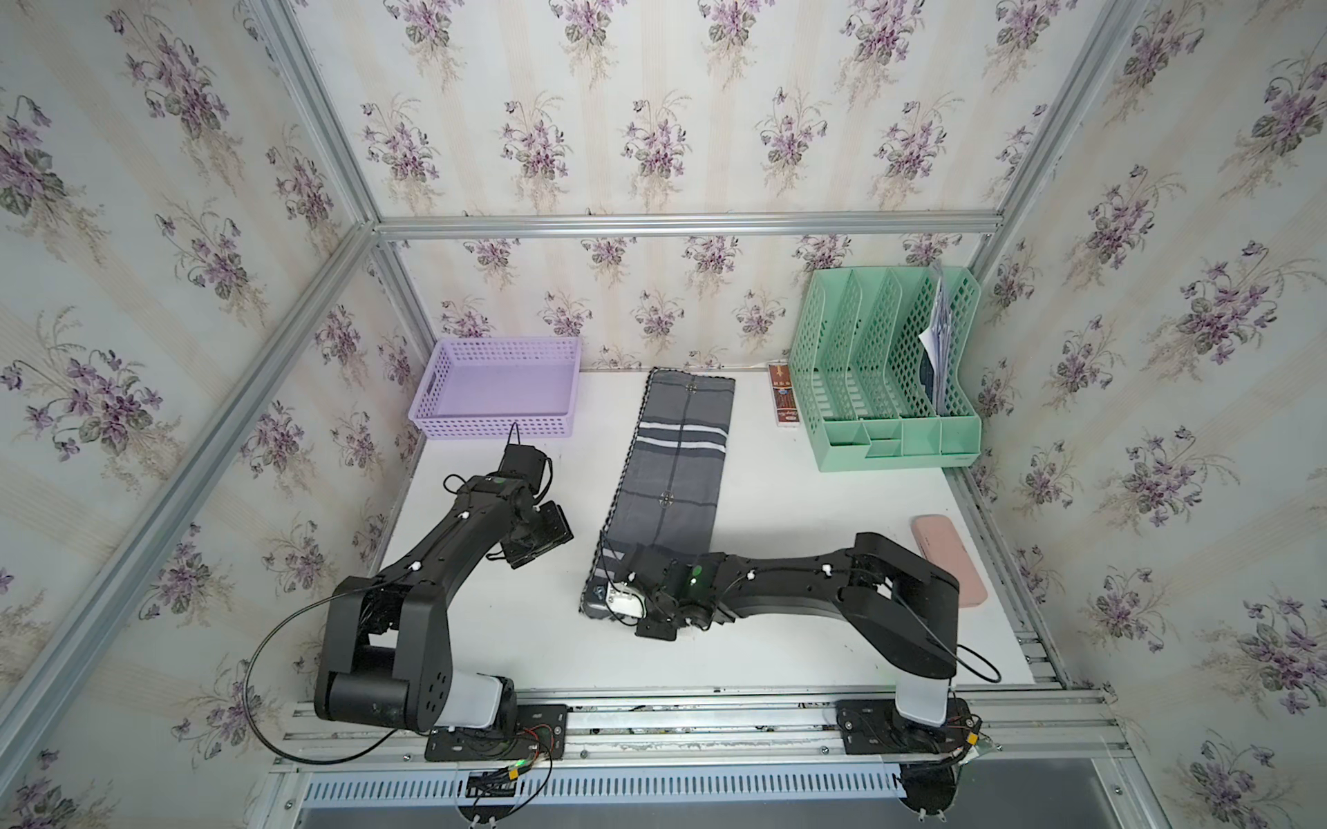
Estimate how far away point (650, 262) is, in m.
1.066
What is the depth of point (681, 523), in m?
0.959
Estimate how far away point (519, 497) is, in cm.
64.8
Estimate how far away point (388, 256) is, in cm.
99.2
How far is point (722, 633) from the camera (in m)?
0.853
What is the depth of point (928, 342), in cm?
93.1
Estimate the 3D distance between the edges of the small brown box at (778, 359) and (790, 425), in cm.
19.2
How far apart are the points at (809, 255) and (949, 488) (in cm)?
55.7
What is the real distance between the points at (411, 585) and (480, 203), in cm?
75.3
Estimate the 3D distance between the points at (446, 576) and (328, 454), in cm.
54.7
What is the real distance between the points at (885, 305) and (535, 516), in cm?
82.9
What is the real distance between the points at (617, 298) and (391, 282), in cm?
46.2
